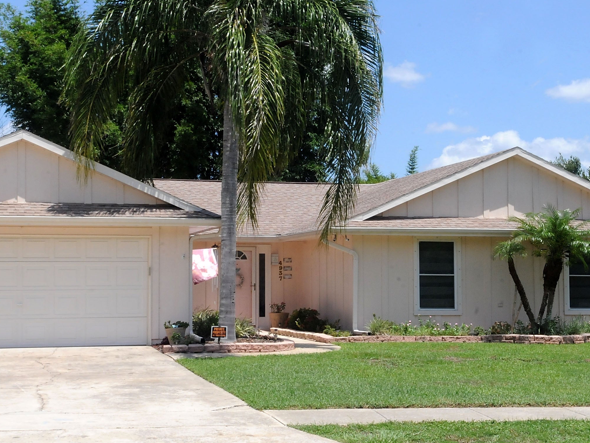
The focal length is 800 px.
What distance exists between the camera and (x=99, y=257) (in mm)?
15574

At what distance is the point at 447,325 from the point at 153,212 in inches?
279

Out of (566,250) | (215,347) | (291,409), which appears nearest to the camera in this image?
(291,409)

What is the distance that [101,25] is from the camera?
14.0 meters

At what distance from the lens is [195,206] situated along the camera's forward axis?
51.9 ft

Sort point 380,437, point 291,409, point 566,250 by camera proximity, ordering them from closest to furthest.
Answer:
point 380,437, point 291,409, point 566,250

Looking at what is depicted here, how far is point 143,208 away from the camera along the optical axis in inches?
616

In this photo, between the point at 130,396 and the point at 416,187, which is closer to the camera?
the point at 130,396

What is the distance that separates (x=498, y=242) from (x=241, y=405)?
10.9 metres

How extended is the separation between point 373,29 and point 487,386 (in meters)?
7.13

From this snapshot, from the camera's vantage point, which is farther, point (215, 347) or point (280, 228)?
point (280, 228)

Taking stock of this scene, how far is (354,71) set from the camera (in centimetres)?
1447

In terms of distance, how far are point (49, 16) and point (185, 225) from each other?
72.3 ft

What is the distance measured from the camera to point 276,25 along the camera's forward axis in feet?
49.9

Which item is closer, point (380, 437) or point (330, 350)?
point (380, 437)

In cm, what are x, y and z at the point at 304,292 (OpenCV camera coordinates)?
(23, 185, 2105)

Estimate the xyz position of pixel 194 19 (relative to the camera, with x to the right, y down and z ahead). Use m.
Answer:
(-1.83, -3.70, 14.63)

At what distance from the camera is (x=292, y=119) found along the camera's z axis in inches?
607

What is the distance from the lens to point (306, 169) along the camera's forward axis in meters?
33.8

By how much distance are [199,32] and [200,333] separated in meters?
5.79

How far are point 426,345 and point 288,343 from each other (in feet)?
9.35

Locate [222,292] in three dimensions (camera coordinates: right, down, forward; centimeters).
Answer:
(-135, 132, 1490)

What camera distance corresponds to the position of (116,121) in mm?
29441
